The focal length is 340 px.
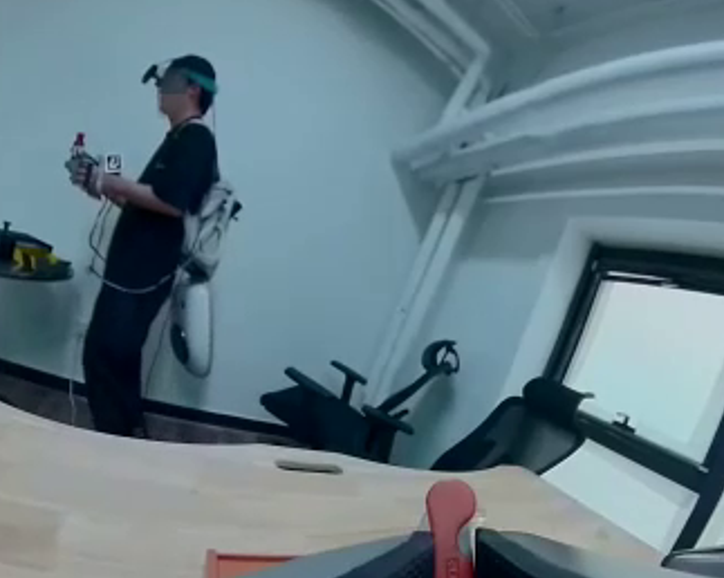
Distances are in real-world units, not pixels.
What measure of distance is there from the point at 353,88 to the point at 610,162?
1554 millimetres

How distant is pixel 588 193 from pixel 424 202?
44.71 inches

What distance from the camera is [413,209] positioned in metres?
2.329

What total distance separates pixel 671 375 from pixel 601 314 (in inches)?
18.39

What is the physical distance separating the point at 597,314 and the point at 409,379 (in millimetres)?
1069

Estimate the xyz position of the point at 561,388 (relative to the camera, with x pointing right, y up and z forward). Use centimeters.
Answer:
(76.1, -36.6, 111.1)

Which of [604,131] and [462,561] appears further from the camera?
[604,131]

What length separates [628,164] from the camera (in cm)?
119.8

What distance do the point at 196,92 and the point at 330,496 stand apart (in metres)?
1.503

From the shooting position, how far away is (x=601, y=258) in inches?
57.85

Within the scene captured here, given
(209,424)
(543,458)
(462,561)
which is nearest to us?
(462,561)

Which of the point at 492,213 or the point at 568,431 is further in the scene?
the point at 492,213

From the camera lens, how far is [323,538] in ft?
1.117

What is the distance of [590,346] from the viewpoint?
1382mm

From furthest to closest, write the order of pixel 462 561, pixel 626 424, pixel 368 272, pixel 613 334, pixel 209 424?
1. pixel 368 272
2. pixel 209 424
3. pixel 613 334
4. pixel 626 424
5. pixel 462 561

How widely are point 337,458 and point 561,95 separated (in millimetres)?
1381

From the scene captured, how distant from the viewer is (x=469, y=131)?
159.0 centimetres

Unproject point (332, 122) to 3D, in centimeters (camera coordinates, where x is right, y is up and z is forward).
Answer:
(-19.8, 100.6, 206.2)

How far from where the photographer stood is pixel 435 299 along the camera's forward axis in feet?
6.845

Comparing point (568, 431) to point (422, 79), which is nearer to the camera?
point (568, 431)

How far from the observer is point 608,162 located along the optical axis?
1264 mm

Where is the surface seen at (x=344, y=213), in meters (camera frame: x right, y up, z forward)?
(-0.114, 0.459, 2.140)

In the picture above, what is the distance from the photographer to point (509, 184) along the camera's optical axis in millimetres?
1906
